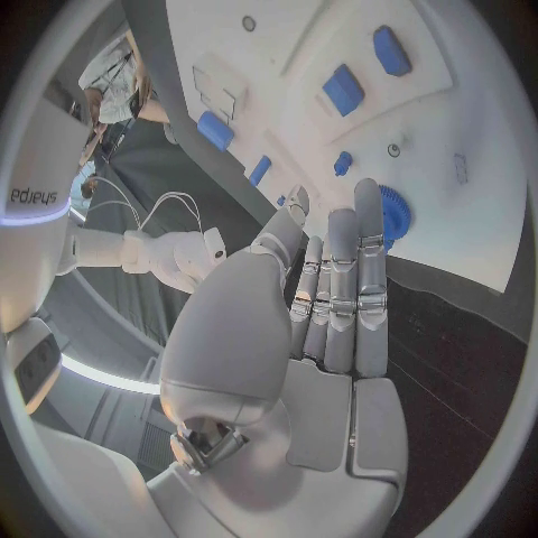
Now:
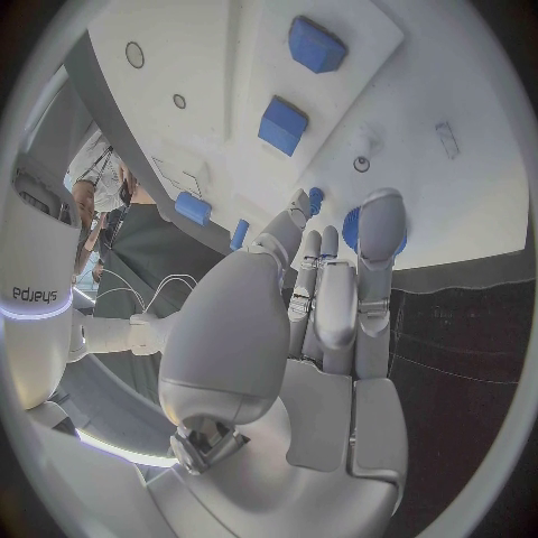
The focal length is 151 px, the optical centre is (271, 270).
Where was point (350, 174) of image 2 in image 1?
[382, 154]
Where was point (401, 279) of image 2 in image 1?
[393, 266]
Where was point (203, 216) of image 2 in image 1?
[224, 142]
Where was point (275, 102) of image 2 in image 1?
[343, 69]
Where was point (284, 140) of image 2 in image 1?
[343, 101]
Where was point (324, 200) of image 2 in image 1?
[352, 166]
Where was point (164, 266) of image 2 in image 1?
[161, 188]
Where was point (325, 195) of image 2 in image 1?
[354, 162]
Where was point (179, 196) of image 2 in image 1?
[203, 115]
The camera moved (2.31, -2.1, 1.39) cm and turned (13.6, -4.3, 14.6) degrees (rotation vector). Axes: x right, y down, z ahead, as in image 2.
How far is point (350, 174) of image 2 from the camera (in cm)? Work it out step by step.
In image 1: (382, 154)
Lens distortion: too large to triangulate
Estimated depth ~ 8.9 cm
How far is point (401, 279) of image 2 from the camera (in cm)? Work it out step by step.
In image 1: (393, 266)
Lens distortion: too large to triangulate
Estimated depth ~ 17.0 cm
